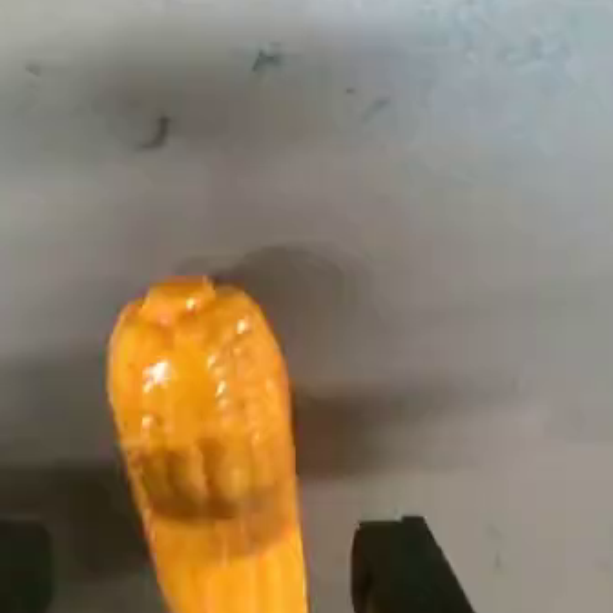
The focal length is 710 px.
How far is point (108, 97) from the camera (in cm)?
18.8
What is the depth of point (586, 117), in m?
0.18
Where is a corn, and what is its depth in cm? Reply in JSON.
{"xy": [197, 385], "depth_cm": 16.7}
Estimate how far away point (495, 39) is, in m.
0.17
